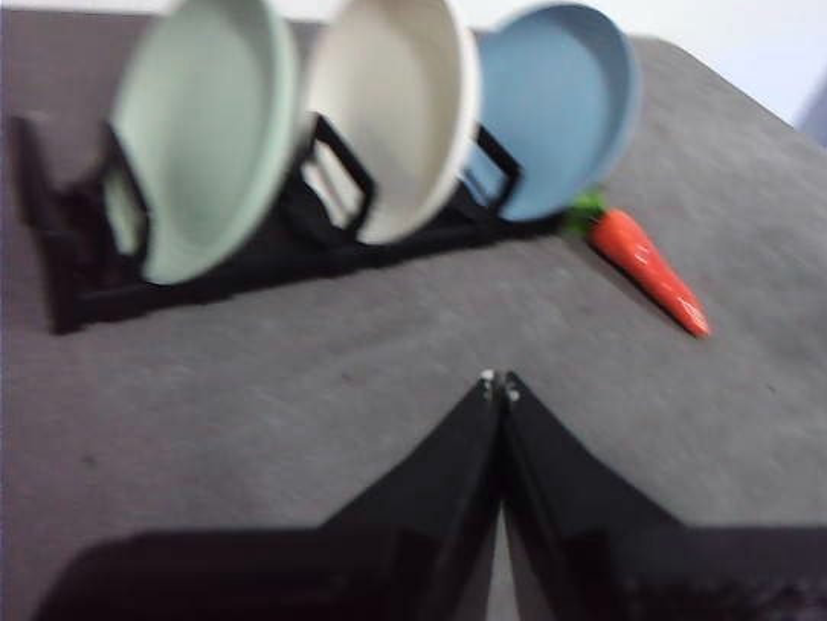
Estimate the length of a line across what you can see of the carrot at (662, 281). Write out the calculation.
Physical size ≈ 13.9 cm
Edge pixels: (599, 218), (710, 329)
Size in pixels = sqrt((710 - 599)^2 + (329 - 218)^2) = 157 px
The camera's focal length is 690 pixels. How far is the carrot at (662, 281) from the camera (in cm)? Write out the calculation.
Depth = focal length * physical size / size in pixels = 690 * 13.9 / 157 = 61.1 cm
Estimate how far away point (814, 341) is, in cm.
64.5
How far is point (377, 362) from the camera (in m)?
0.47
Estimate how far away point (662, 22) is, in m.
1.20
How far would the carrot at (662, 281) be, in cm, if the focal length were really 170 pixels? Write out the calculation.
Depth = focal length * physical size / size in pixels = 170 * 13.9 / 157 = 15.1 cm
